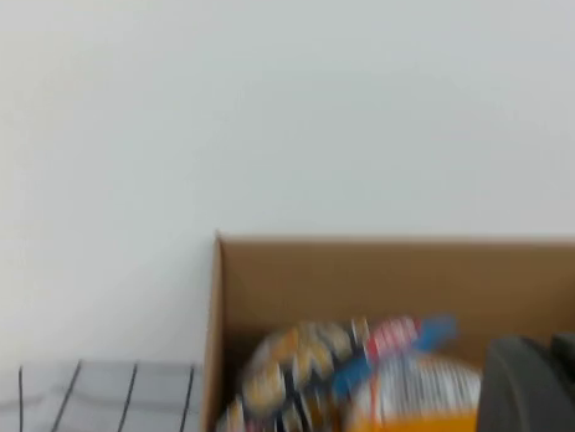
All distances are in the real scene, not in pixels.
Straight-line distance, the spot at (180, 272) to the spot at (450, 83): 25 cm.
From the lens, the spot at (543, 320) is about 62 cm away.
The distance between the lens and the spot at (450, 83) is 51 cm.
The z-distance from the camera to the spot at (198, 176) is 54 cm.
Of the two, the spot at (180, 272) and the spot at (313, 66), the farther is the spot at (180, 272).
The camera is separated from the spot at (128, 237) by 57 cm.
